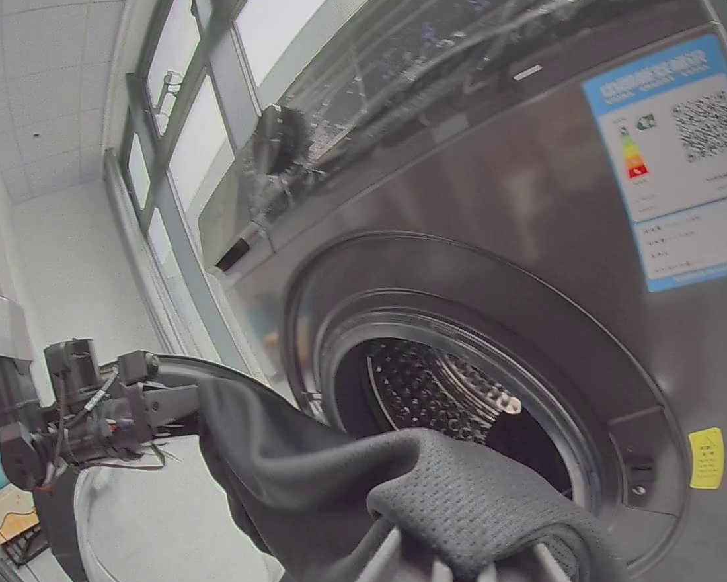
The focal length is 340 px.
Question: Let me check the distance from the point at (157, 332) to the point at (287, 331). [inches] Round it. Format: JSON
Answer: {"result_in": 149}

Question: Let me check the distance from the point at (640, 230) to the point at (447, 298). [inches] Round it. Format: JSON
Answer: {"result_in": 5}

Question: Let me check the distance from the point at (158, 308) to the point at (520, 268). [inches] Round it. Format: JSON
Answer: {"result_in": 156}

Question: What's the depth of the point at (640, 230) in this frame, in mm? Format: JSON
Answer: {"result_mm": 125}

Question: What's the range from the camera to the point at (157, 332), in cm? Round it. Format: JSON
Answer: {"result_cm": 353}

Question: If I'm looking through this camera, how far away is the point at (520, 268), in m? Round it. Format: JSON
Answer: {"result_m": 0.18}

